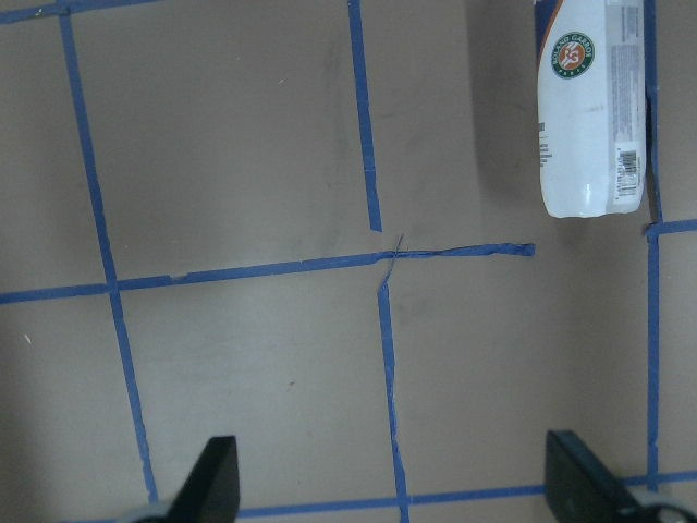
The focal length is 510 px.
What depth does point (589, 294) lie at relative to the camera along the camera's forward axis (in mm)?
448

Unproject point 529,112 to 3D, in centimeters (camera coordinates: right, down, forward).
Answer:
(15.2, -12.7, 42.6)

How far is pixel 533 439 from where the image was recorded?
470 mm

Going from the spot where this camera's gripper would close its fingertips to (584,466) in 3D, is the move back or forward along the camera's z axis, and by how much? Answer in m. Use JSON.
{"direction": "back", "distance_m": 0.038}

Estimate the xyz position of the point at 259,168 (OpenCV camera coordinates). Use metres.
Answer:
(-0.078, -0.083, 0.439)

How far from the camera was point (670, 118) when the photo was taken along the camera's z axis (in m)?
0.42

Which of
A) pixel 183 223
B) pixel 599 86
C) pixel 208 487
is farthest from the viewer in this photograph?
pixel 183 223

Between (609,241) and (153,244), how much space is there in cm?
40.3

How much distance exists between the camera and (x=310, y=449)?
1.571ft

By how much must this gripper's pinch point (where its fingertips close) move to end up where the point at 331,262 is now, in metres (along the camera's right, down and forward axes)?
(-0.028, -0.059, 0.290)

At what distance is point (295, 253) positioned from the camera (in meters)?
0.45

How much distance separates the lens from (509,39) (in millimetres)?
417

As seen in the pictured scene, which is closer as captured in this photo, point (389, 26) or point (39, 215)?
point (389, 26)

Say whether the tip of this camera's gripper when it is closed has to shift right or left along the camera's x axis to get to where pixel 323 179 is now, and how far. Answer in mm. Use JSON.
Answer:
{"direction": "left", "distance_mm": 35}

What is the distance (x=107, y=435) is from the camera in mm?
484

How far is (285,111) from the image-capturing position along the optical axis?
0.43m

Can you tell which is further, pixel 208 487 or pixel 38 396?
pixel 38 396

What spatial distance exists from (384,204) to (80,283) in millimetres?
286

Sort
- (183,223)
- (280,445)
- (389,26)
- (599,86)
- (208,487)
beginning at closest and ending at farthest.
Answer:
1. (208,487)
2. (599,86)
3. (389,26)
4. (183,223)
5. (280,445)

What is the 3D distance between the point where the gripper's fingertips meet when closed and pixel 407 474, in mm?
352

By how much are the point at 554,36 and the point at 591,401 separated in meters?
0.32

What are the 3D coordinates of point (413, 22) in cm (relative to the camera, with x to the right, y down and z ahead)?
(5.2, -19.9, 41.6)

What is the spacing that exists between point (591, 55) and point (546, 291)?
19.6cm

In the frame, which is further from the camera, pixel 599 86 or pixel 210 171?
pixel 210 171

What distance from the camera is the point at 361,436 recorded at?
475 mm

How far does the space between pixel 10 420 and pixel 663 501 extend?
62.9 cm

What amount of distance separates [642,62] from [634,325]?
8.79 inches
